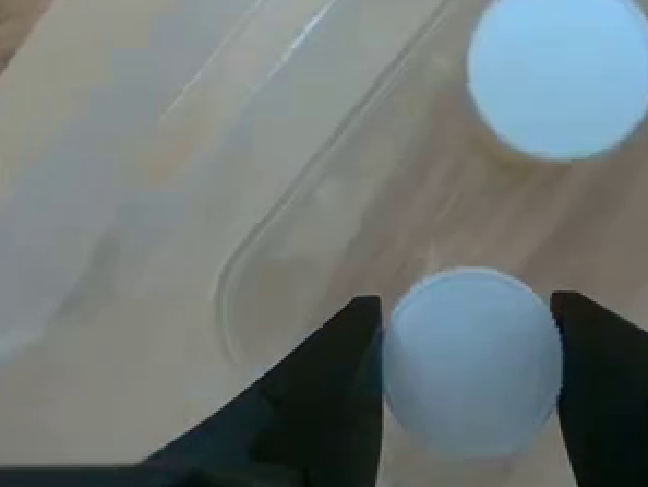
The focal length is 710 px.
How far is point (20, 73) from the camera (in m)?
0.171
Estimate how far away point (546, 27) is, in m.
0.098
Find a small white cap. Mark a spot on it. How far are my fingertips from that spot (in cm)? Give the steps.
Where the fingertips would meet: at (464, 328), depth: about 11.0 cm
Small white cap: at (472, 341), depth: about 9.8 cm
Ahead = object depth - fingertip depth = 9.8 - 11.0 = -1.2 cm
Right of the fingertips: about 0.0 cm
Down from the fingertips: about 0.0 cm
Distance = sqrt(ahead^2 + right^2 + down^2) = sqrt((-1.2)^2 + 0.0^2 + 0.0^2) = 1.2 cm
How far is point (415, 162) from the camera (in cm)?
16.4
